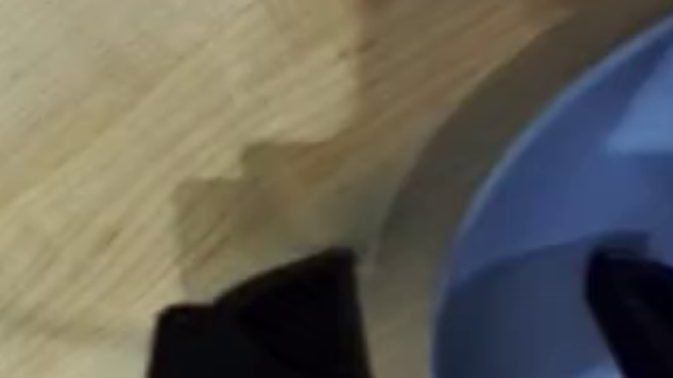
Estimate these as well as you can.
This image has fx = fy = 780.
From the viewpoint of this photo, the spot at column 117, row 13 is 7.0 inches away.
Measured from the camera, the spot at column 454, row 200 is 7.9 inches away.
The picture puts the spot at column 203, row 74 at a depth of 7.3 inches.
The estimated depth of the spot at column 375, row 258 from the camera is 8.2 inches.
